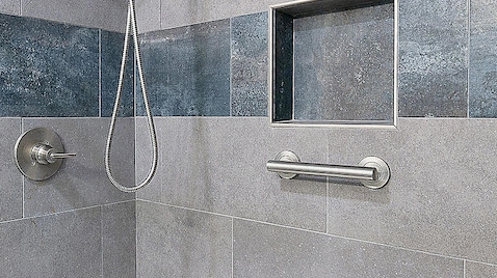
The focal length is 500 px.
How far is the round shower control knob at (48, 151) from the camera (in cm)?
143.4
